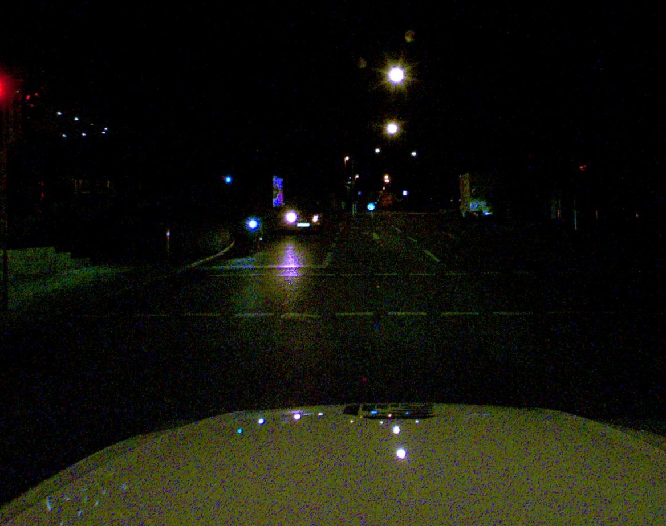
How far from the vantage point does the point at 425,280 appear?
34.1 ft

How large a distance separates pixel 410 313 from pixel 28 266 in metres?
7.62

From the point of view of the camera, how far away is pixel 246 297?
29.5ft

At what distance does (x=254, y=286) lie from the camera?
10.1m

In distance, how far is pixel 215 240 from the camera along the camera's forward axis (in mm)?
15932

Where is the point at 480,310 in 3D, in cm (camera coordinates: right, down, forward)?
(201, 63, 747)

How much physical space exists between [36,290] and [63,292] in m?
0.49

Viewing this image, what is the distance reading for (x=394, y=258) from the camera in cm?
1427

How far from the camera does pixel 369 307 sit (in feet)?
25.8

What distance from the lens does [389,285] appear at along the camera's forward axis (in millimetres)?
9777

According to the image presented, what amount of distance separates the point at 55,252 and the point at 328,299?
651 cm

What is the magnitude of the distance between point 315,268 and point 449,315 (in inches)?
217

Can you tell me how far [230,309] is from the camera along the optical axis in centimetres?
814

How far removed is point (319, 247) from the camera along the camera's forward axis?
17408mm

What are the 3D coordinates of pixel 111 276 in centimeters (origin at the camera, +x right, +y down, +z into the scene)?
(-425, 22, 1125)

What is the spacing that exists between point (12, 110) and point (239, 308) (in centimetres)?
423

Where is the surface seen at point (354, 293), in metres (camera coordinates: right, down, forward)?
(0.37, 0.48, 9.15)

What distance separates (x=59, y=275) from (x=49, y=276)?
17cm
